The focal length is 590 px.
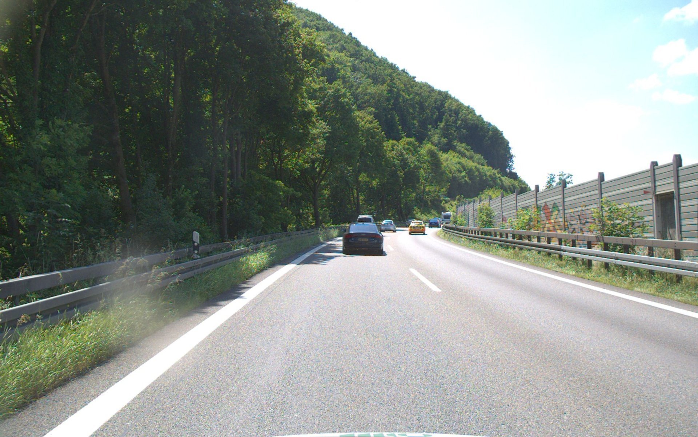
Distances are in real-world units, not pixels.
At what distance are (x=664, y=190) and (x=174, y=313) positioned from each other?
1504cm

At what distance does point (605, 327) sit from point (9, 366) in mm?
7583

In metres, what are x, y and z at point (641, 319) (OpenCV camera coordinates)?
(4.63, 1.61, 9.49)

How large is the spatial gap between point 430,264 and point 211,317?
12.7m

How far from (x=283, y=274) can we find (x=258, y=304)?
5.56 meters

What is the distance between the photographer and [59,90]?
1724 cm

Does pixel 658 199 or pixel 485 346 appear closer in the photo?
pixel 485 346

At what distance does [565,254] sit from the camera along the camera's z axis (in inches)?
879

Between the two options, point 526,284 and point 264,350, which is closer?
point 264,350

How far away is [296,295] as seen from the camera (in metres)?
11.8

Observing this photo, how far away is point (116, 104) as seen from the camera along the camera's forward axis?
25559 mm

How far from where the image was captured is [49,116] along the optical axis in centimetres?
1651

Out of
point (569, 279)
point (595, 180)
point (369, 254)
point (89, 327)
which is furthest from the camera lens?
point (369, 254)

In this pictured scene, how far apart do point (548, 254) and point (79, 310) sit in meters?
19.7

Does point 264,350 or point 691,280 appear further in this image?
point 691,280

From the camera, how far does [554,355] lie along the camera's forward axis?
6.82 m

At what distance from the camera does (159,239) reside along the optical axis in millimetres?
15435

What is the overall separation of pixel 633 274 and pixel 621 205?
594 cm

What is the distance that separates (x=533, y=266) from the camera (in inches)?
809

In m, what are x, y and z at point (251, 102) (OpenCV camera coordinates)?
(-5.89, -6.10, 33.63)

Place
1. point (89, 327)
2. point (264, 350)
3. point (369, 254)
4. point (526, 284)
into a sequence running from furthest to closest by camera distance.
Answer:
point (369, 254)
point (526, 284)
point (264, 350)
point (89, 327)

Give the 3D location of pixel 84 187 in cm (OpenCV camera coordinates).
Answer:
(-716, -68, 1556)

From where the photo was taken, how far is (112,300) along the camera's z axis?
7.34m
